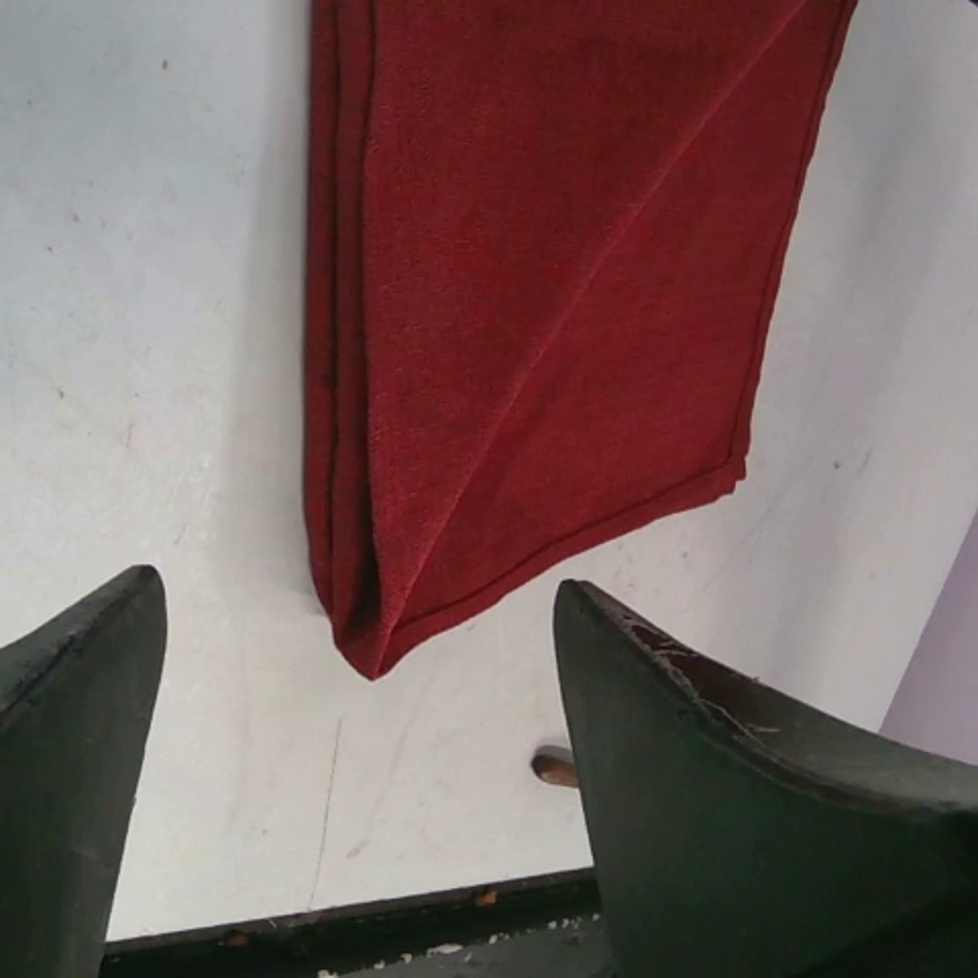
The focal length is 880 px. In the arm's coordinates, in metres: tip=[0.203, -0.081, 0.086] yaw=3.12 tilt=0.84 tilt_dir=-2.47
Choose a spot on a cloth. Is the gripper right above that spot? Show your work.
Cloth: pixel (563, 143)
Going straight down, the gripper lands at: (135, 470)
Error right in the picture: about 0.139 m
Error up in the picture: about 0.071 m
Picture right, in the arm's axes = (cos(yaw), sin(yaw)) = (cos(3.12), sin(3.12)) = (-1.000, 0.022)
Picture up, in the arm's axes = (-sin(yaw), cos(yaw)) = (-0.022, -1.000)
Move = error right * picture right + error up * picture up = 0.139 * (-1.000, 0.022) + 0.071 * (-0.022, -1.000) = (-0.141, -0.068) m
New position = tip + move = (0.203, -0.081) + (-0.141, -0.068) = (0.062, -0.149) m
Distance to move = sqrt((-0.141)^2 + (-0.068)^2) = 0.157 m
Lined up (within 0.02 m)? 0.157 >= 0.02, so no
